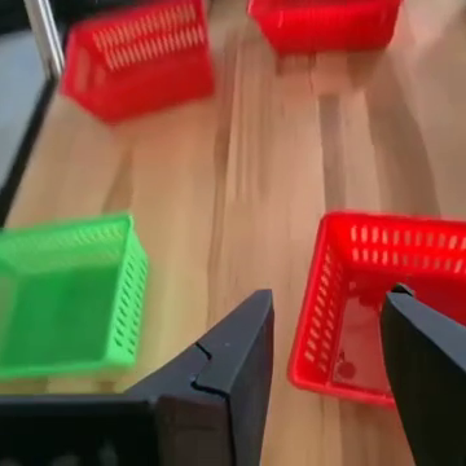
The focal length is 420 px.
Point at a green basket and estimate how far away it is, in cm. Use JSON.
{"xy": [33, 316], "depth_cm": 34.3}
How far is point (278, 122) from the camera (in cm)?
40.4
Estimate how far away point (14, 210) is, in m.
0.410
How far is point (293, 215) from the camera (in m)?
0.347
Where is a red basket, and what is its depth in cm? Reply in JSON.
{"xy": [122, 47], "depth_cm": 47.6}
